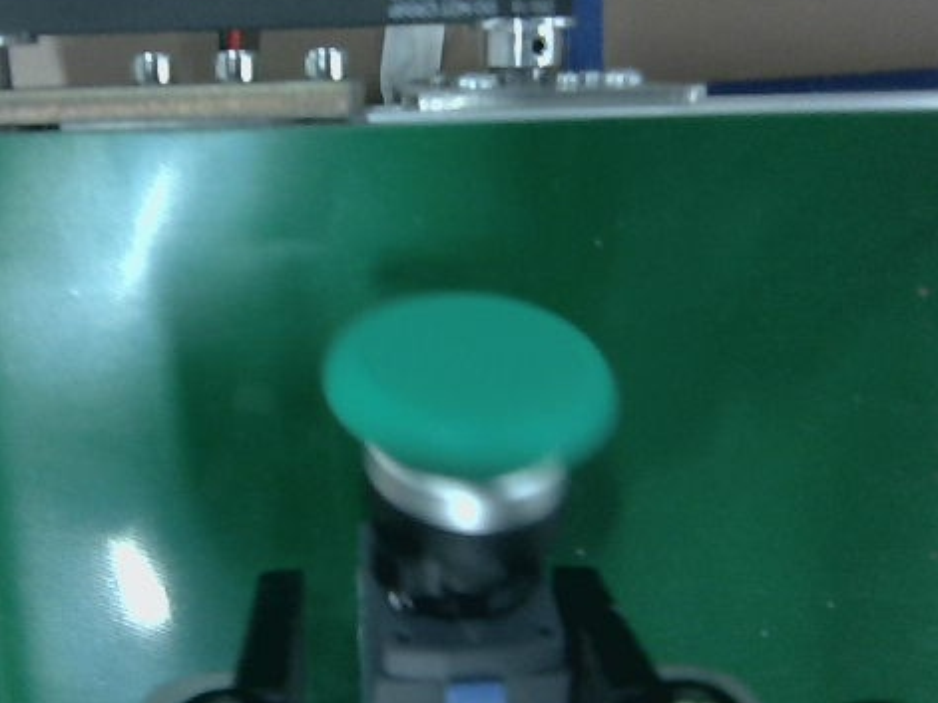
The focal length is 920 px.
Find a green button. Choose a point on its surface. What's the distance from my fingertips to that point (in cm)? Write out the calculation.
Where the fingertips would meet: at (425, 623), depth ≈ 16.0 cm
Green button: at (461, 383), depth ≈ 12.3 cm
Forward = object depth - fingertip depth = 12.3 - 16.0 = -3.7 cm
Right of the fingertips ≈ 0.2 cm
Down from the fingertips ≈ -4.5 cm
Straight-line distance = √(forward² + right² + down²) = √((-3.7)² + 0.2² + (-4.5)²) = 5.8 cm
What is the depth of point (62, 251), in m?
0.155
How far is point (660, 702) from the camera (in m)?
0.112
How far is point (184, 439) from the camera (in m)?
0.163
